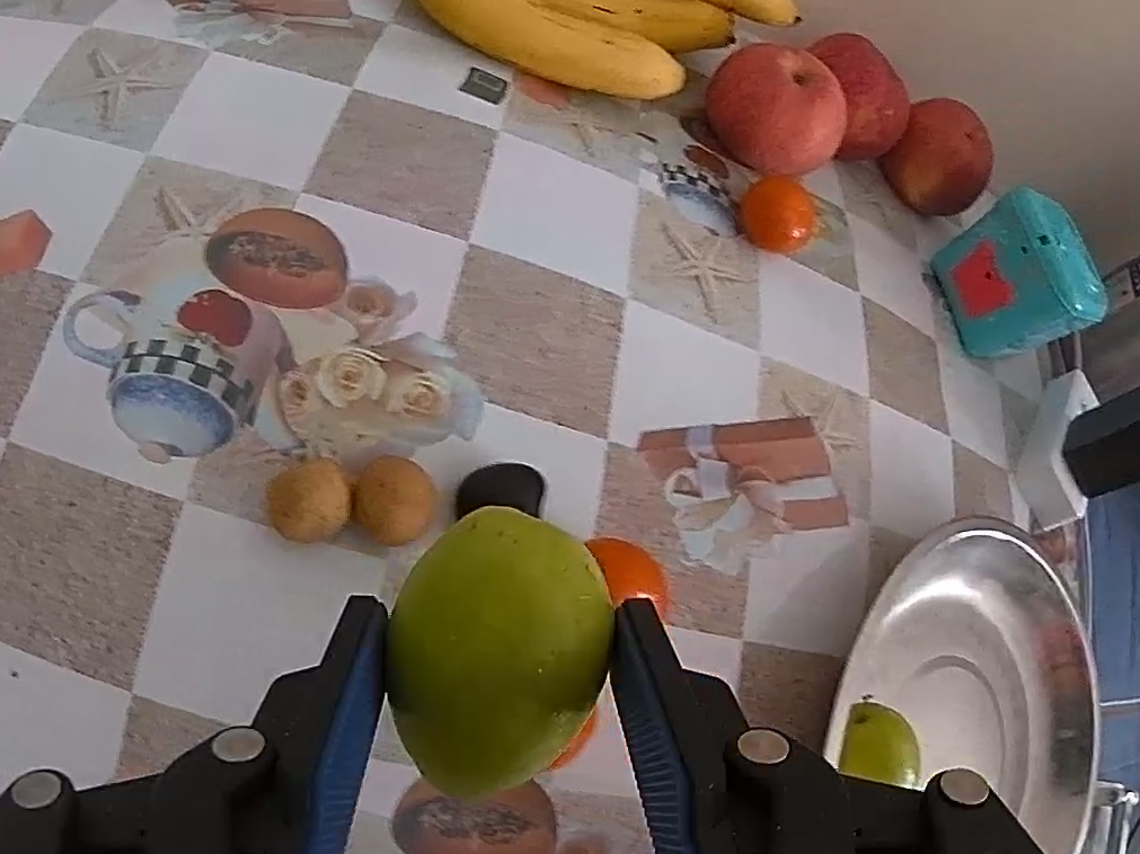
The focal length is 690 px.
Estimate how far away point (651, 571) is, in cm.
19.8
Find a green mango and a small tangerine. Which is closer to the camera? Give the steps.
Green mango: at (497, 654), depth ≈ 10.1 cm
Small tangerine: at (779, 214), depth ≈ 27.9 cm
Compare the depths: 10.1 < 27.9
Closer to the camera: green mango
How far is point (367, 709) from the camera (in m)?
0.10
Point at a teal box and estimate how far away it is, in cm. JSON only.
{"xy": [1016, 287], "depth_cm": 29.3}
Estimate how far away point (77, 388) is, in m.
0.20
